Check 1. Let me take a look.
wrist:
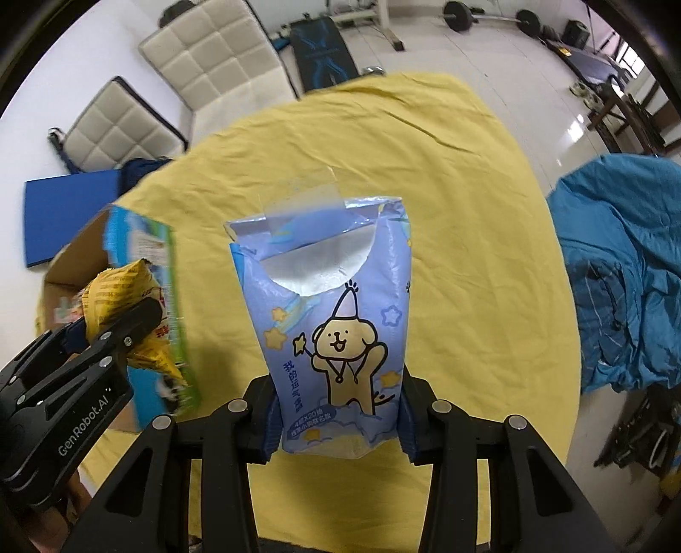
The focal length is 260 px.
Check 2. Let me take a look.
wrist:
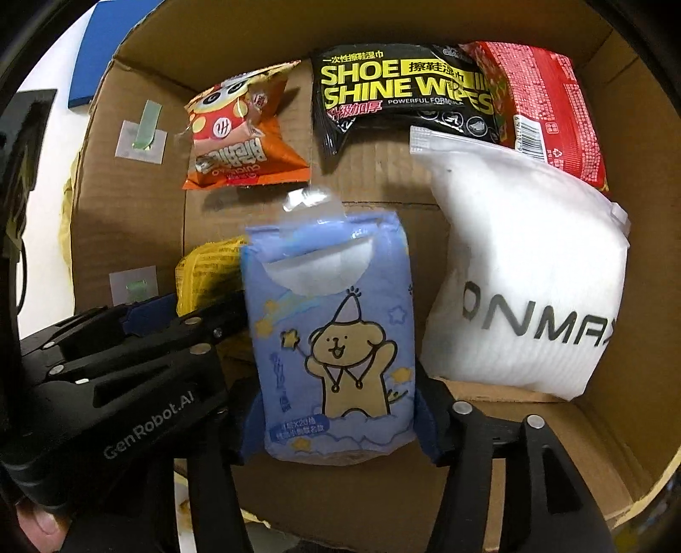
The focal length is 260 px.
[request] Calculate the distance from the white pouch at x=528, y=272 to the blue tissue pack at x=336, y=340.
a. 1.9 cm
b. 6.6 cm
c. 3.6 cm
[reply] b
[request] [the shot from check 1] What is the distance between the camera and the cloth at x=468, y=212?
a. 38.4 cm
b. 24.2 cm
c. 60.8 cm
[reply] b
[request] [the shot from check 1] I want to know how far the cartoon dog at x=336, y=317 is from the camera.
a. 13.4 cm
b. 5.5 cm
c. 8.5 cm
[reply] c
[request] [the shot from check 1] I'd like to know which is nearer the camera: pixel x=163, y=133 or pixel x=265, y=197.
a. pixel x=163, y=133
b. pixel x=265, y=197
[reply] b
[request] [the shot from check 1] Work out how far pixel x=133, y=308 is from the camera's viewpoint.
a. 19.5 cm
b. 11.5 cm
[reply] b
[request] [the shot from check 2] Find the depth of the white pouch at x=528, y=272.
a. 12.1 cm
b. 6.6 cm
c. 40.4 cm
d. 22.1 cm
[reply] b
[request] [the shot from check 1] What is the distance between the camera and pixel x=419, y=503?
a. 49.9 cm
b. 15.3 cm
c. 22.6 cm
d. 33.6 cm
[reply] c
